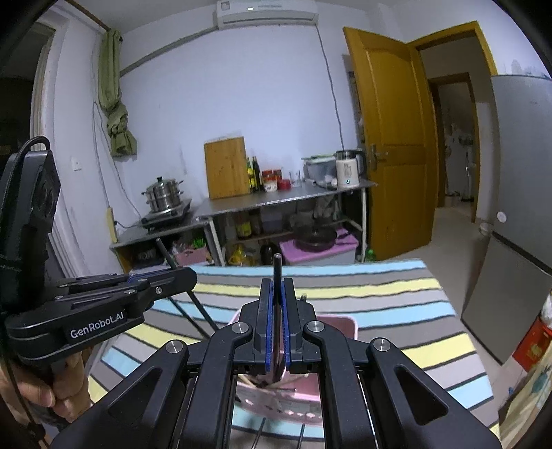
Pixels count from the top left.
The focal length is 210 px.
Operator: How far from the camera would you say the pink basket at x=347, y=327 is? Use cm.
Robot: 21 cm
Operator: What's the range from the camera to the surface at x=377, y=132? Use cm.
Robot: 128 cm
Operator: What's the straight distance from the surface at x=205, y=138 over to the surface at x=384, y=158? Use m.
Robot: 1.35 m
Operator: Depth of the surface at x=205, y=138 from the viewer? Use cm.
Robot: 145 cm
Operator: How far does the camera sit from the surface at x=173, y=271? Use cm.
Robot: 14 cm
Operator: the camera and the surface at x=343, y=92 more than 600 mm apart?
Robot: yes
